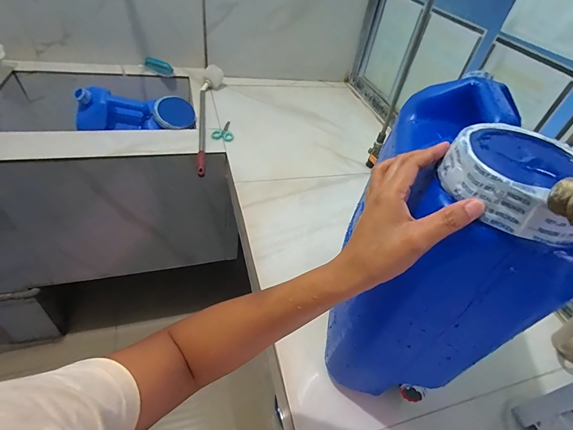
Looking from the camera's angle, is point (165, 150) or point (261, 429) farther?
point (261, 429)

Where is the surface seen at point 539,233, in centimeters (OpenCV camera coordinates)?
(18.0, 1.3, 22.2)

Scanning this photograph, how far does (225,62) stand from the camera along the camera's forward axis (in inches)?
50.48

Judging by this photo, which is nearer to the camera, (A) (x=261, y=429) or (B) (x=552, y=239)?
(B) (x=552, y=239)

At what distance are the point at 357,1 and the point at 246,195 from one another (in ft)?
3.19

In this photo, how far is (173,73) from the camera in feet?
3.94

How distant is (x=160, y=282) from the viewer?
1.20 m

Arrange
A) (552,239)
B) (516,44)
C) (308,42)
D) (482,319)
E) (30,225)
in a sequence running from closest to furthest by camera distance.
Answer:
(552,239) → (482,319) → (516,44) → (30,225) → (308,42)

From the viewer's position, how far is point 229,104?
109.6 centimetres

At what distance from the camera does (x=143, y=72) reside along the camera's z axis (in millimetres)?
1173

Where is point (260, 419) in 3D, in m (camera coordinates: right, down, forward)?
(-0.115, 0.916, 1.412)

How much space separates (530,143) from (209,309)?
34.7 centimetres

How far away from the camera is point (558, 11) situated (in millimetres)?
623

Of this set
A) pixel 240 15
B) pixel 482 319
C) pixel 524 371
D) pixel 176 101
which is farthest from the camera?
pixel 240 15

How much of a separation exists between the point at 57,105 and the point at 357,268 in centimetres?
126.3

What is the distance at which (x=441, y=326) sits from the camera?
0.31 meters

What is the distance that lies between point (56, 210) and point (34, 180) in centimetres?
10.3

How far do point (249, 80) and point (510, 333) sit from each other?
119.6 cm

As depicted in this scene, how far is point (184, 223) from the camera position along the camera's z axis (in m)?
1.07

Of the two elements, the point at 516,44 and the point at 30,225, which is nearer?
the point at 516,44

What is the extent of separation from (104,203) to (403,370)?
859 millimetres

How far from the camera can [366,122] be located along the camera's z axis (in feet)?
4.23

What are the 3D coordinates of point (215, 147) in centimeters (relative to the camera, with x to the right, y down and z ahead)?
(-20.6, -19.8, 91.6)
